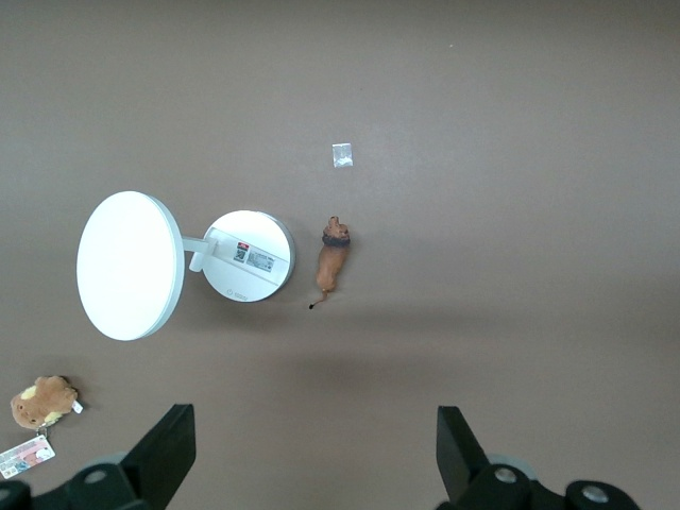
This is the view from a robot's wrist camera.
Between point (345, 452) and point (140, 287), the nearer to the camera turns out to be point (140, 287).
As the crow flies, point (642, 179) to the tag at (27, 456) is 92.0 cm.
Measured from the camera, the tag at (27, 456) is 59.0 cm away.
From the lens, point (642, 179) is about 51.4 cm away.
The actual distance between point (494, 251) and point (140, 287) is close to 41.6 cm.
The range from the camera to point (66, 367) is 58.6 cm.
